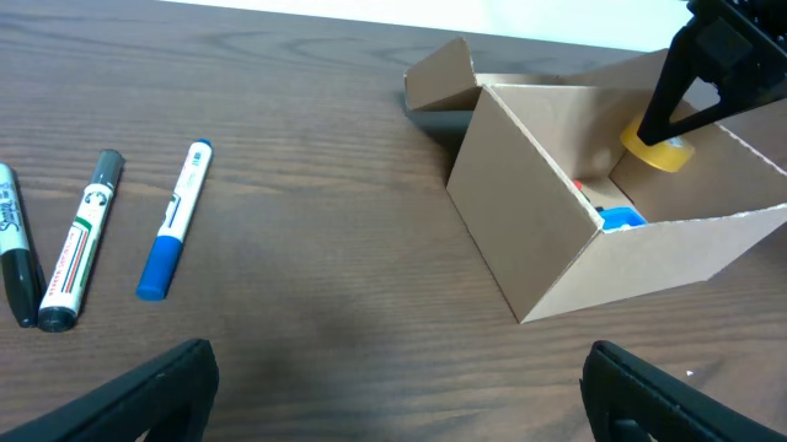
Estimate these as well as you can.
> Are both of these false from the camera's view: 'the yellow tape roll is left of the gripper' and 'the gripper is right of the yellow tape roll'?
yes
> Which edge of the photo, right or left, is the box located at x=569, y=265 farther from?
left
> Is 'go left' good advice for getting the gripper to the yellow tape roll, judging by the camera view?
no
